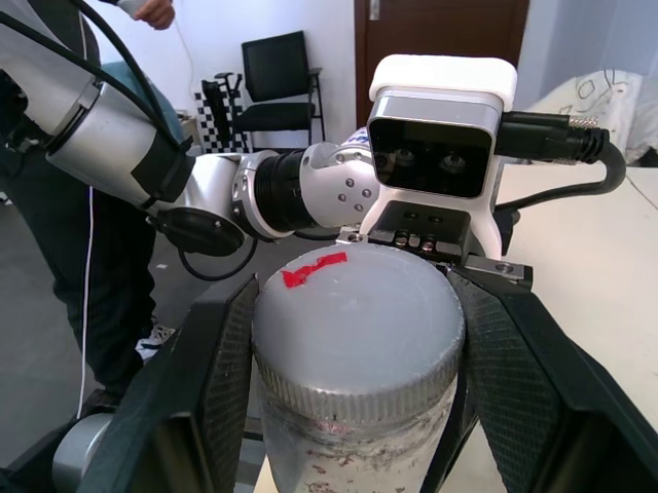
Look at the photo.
Could you estimate how far the point at column 29, row 129 is from the camera?
Answer: about 9.5 in
I want to know how far the grey ribbed lid near column 355, row 323 is from the camera.
Answer: about 3.5 in
closer one? the point at column 448, row 395 / the point at column 522, row 382
Answer: the point at column 522, row 382
At what distance from the camera does the point at column 522, row 302 appear?
Answer: about 2.9 in
how far away is the grey ribbed lid near column 355, row 323 from the point at column 29, row 129
Answer: about 10.0 in
